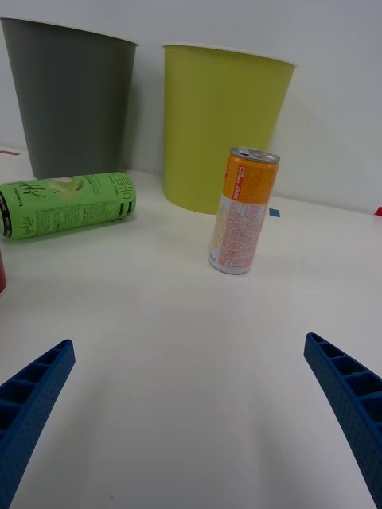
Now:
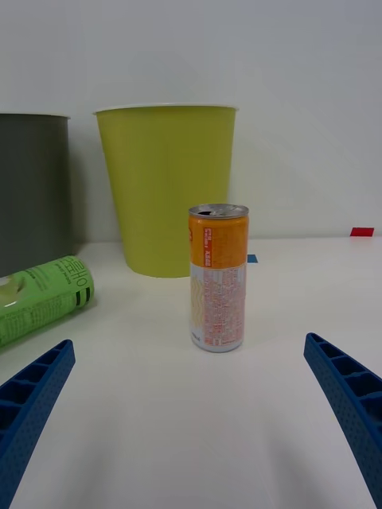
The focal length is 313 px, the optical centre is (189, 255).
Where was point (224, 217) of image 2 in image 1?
[257, 160]
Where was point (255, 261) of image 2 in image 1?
[278, 215]
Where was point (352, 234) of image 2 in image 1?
[377, 213]
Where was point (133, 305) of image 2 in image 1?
[164, 225]
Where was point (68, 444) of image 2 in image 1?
[105, 302]
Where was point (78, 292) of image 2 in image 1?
[122, 203]
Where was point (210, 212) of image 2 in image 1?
[247, 155]
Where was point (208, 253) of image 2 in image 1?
[238, 188]
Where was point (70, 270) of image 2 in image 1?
[119, 183]
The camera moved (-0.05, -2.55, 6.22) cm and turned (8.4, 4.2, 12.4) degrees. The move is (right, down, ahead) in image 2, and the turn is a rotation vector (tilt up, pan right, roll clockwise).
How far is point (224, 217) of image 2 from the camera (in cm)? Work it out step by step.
Same point in image 1: (257, 160)
Lens distortion: small
Without the rotation = (257, 160) rotated by (-8.4, -4.2, -12.4) degrees = (215, 199)
Parallax in y = 199 − 217 = -18 px
Pixels from centre = 199 − 255 = -56 px
Depth = (focal length × move down − pixels from centre × move ahead) ÷ parallax = (313 × (-2.55) − (-56) × 6.22) ÷ (-18) = (-798.15 − (-348.32)) ÷ (-18) = -449.83 ÷ (-18) = 25.0 cm
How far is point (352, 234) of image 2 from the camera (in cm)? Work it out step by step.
Same point in image 1: (377, 213)
Lens distortion: small
Without the rotation = (377, 213) rotated by (-8.4, -4.2, -12.4) degrees = (337, 225)
Parallax in x = 337 − 352 = -15 px
Pixels from centre = 337 − 189 = 148 px
Depth = (focal length × move right − pixels from centre × move ahead) ÷ parallax = (313 × (-0.05) − 148 × 6.22) ÷ (-15) = (-15.65 − 920.56) ÷ (-15) = -936.21 ÷ (-15) = 62.4 cm
